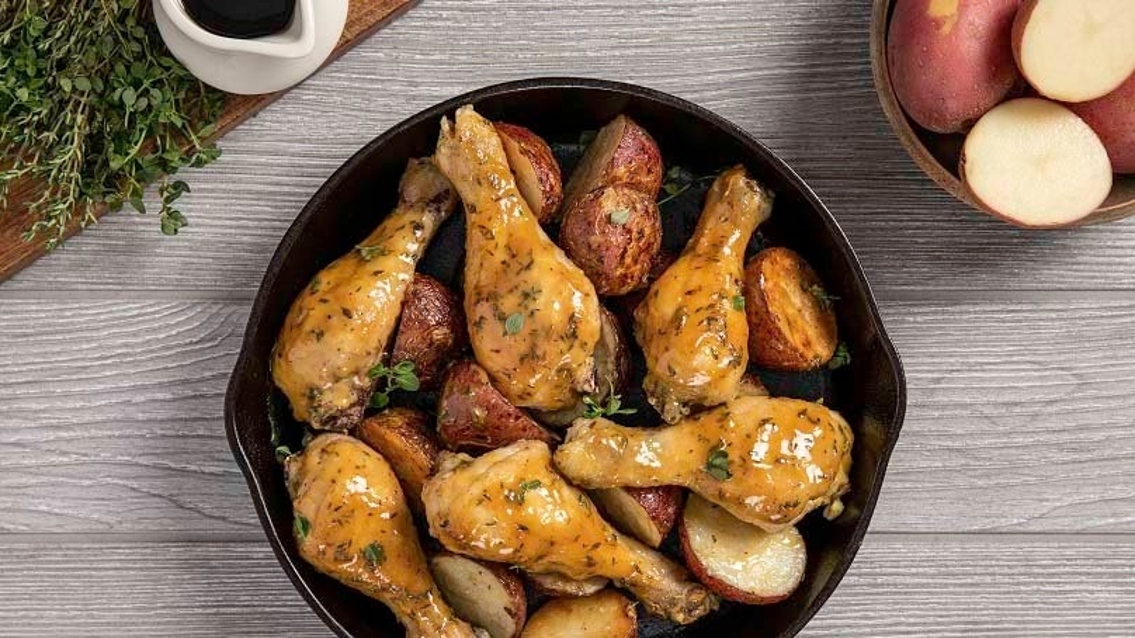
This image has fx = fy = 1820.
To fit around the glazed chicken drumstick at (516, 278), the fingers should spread 0.045 metres.
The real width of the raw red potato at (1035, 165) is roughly 0.053 metres.
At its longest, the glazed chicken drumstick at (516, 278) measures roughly 0.127 metres.
